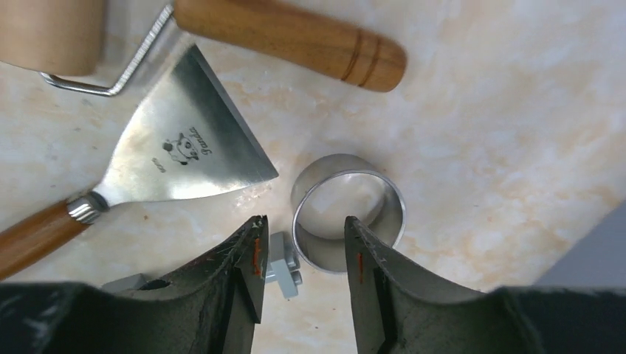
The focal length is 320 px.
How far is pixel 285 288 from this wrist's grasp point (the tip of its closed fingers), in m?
0.078

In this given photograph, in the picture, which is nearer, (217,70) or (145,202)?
(217,70)

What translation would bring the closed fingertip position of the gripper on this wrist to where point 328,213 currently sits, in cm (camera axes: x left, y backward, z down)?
(-1.5, -7.7, 0.4)

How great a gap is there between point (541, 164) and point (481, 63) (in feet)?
0.312

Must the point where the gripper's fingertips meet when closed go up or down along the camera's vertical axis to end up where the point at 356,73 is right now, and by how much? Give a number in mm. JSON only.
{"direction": "up", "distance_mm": 75}

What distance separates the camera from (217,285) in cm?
7.5

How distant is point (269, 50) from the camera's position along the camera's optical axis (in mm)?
155

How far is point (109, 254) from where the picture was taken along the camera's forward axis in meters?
0.216

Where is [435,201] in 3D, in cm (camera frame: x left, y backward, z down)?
(-9.0, -23.3, 1.7)

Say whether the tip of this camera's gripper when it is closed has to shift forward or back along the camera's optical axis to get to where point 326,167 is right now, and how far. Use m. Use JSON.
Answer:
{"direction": "forward", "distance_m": 0.049}

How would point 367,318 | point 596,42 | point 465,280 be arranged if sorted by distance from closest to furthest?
point 367,318
point 596,42
point 465,280

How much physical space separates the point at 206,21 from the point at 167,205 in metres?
0.120

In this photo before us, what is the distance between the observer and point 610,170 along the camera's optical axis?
0.796 ft

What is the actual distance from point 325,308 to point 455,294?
0.213 meters

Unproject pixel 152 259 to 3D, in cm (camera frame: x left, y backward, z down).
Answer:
(11.2, -22.2, 5.6)

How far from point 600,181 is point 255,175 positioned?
264 millimetres

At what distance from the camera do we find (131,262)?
22.1 centimetres

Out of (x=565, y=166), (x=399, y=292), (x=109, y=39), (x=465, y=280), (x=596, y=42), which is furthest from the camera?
(x=465, y=280)

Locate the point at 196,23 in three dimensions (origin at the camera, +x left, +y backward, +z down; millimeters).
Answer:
(52, -142, -70)

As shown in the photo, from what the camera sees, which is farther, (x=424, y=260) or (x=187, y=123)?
(x=424, y=260)

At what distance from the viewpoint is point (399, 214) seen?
209 mm

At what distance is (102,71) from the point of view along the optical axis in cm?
17.3

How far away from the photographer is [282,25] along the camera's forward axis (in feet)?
0.485

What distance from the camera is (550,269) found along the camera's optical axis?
0.904 ft

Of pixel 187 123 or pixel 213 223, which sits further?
pixel 213 223

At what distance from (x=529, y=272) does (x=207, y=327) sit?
0.985 ft

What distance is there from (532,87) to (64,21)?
26.0 centimetres
